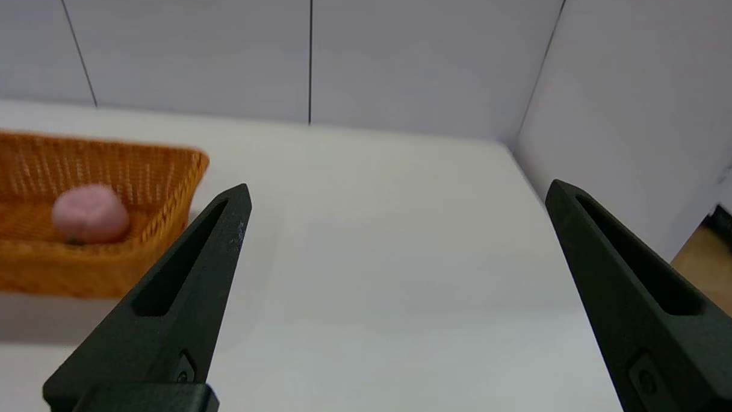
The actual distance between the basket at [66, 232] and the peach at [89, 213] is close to 2.9 centimeters.
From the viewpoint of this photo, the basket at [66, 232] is 36.1 centimeters away.
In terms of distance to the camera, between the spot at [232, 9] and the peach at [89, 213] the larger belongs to the spot at [232, 9].
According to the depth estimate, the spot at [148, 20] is 59.5 centimeters from the camera.
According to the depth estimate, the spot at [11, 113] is 62.3 centimeters from the camera.
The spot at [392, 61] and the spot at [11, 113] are 62.3 centimeters apart.
